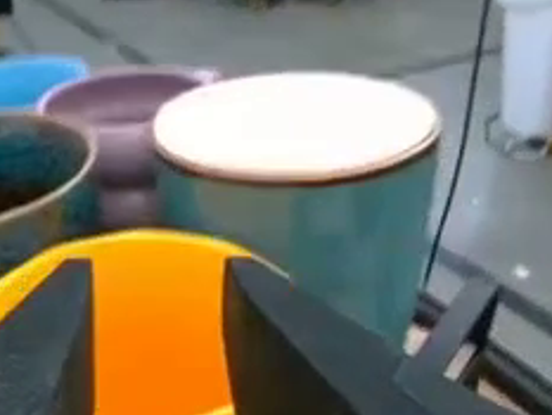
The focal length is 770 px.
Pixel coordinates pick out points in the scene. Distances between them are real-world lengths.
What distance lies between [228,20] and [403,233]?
431.3 cm

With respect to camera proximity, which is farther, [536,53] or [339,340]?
[536,53]

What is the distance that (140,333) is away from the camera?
0.24 metres

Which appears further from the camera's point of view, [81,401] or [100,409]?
[100,409]

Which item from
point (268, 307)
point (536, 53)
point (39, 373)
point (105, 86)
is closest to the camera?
point (39, 373)

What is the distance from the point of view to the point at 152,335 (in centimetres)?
24.4

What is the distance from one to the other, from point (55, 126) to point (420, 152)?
13.2 cm

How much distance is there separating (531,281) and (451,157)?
760mm

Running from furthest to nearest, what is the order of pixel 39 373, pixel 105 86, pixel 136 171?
pixel 105 86, pixel 136 171, pixel 39 373

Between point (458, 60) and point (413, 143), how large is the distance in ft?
11.84

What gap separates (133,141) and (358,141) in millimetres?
86

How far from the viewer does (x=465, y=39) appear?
3921 millimetres

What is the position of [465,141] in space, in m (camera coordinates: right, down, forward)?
(0.651, -0.243, 2.969)

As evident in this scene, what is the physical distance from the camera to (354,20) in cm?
431.5

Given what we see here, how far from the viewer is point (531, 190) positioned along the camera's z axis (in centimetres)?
264.0

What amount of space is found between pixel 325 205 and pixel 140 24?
434.3 cm

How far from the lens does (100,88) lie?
0.35 meters

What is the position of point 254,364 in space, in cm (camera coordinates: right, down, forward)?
(-0.3, 1.8, 9.4)

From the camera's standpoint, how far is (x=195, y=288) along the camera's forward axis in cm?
23.7

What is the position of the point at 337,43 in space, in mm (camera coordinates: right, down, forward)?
(286, -807, 3927)

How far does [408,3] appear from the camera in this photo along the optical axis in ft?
14.96

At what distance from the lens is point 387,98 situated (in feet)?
0.91
